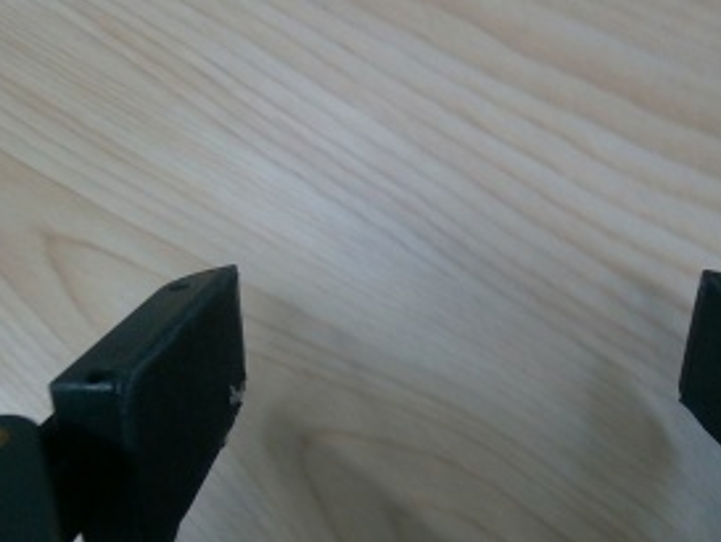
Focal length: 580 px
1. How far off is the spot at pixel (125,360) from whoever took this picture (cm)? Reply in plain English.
The camera sees the spot at pixel (125,360) at a depth of 6.8 cm.
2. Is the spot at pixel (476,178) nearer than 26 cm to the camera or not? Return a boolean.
true
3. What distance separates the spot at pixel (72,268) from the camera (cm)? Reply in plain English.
The estimated depth of the spot at pixel (72,268) from the camera is 13.5 cm.
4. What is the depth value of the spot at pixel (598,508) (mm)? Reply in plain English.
From the lens, the spot at pixel (598,508) is about 102 mm away.
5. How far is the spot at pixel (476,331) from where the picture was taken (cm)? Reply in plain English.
The z-distance from the camera to the spot at pixel (476,331) is 11.9 cm.
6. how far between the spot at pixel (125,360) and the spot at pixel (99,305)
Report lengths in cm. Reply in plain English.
The distance of the spot at pixel (125,360) from the spot at pixel (99,305) is about 6.9 cm.
